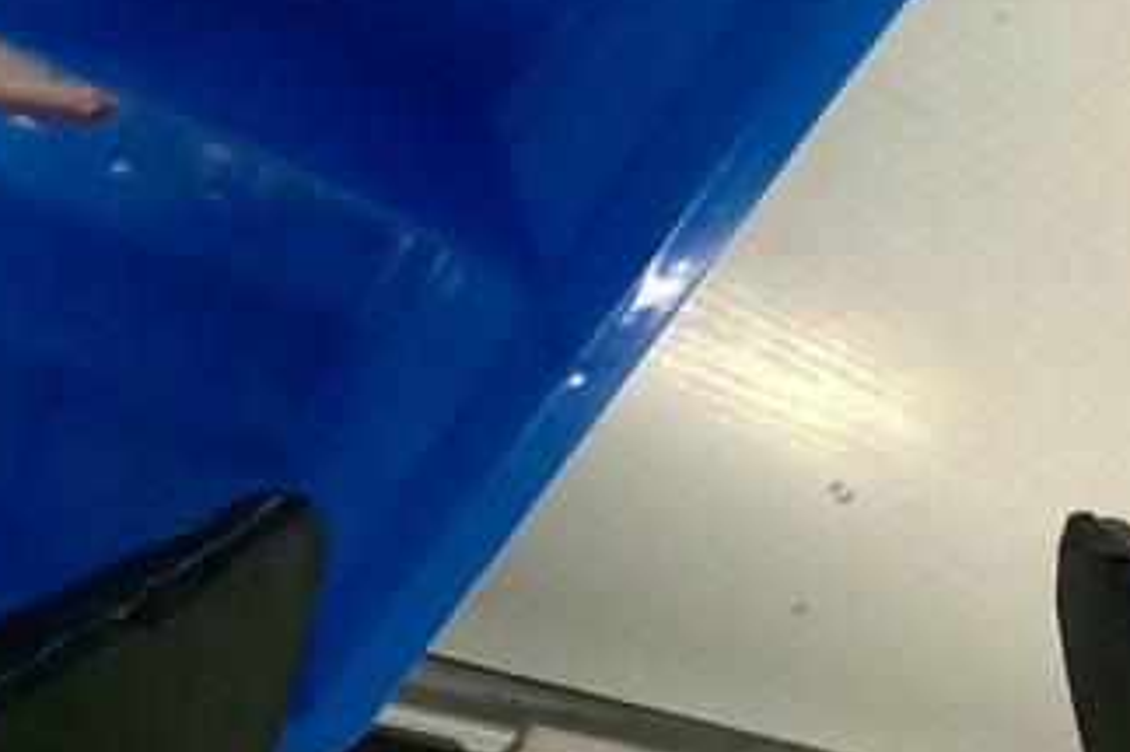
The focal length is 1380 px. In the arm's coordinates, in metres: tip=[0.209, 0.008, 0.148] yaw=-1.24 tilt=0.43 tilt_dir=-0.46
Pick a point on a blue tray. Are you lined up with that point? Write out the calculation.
Blue tray: pixel (435, 141)
Going straight down, the gripper lands at: (486, 92)
Gap right in the image ~ -0.011 m
Gap up in the image ~ -0.001 m
Image right, in the arm's axes = (cos(yaw), sin(yaw)) = (cos(-1.24), sin(-1.24)) = (0.325, -0.946)
Image up, in the arm's axes = (-sin(yaw), cos(yaw)) = (0.946, 0.325)
Move = gap right * image right + gap up * image up = -0.011 * (0.325, -0.946) + (-0.001) * (0.946, 0.325) = (-0.005, 0.010) m
Goal = tip + move = (0.209, 0.008) + (-0.005, 0.010) = (0.204, 0.018) m
Length of the move = sqrt((-0.005)**2 + 0.010**2) = 0.011 m
Lined up (within 0.02 m)? 0.011 < 0.02, so yes
